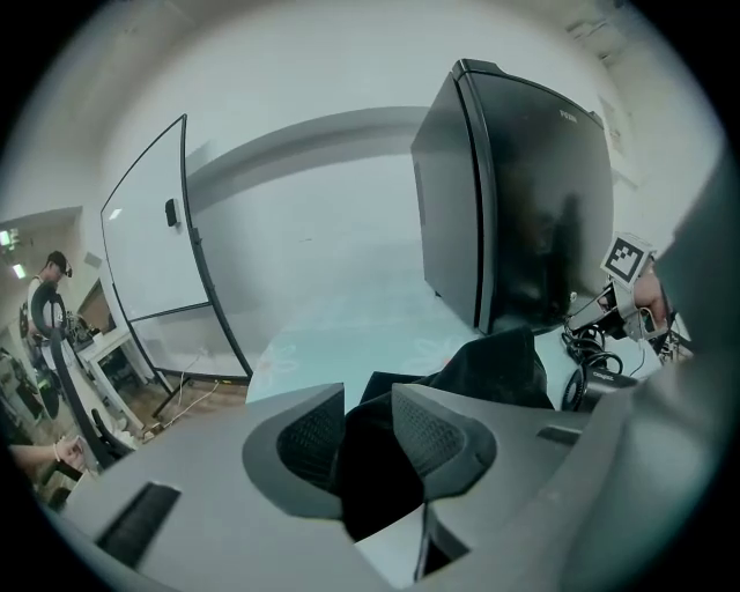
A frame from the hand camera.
1. Assess if pixel (266, 271) is at a larger distance from the camera than pixel (355, 386). (yes/no)
yes
2. Does pixel (372, 257) appear closer to the camera than pixel (497, 155) in this picture? (yes/no)
no
3. Next, the distance between pixel (355, 386) and pixel (243, 241). [inches] Tell me briefly.
~37.5 inches
4. Which one is more distant from the lens: pixel (243, 241) or pixel (301, 167)? Tell me briefly.
Pixel (243, 241) is farther.
5. I want to know how far pixel (319, 266) is from the camera. [inches] Tell me briefly.
33.2 inches, roughly.
6. What's the straight distance from pixel (497, 155) over to pixel (319, 266) (inches)? Tell me briefly.
Somewhere around 31.5 inches.
7. Can you measure pixel (301, 167) to pixel (372, 257) (inches)? Tell me briefly.
My estimate is 21.9 inches.
